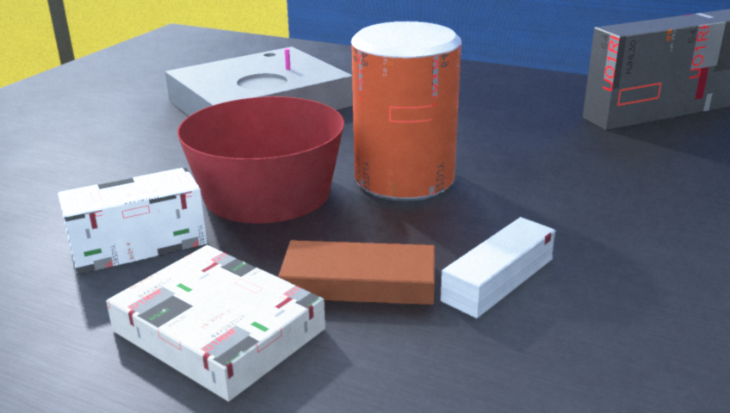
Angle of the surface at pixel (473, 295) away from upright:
0 deg
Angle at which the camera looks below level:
28 deg
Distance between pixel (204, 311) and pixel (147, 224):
10.0 cm
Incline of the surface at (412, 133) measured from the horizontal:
90 deg
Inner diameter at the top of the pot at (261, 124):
11.2 cm
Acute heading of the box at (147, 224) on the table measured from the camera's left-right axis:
26 deg
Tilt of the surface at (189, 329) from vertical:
90 deg
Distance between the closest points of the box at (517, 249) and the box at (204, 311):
6.8 cm
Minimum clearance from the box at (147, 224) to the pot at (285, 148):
0.7 cm
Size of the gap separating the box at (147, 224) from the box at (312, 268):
6.0 cm
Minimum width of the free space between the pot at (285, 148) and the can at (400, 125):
0.8 cm
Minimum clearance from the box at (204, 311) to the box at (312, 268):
0.6 cm
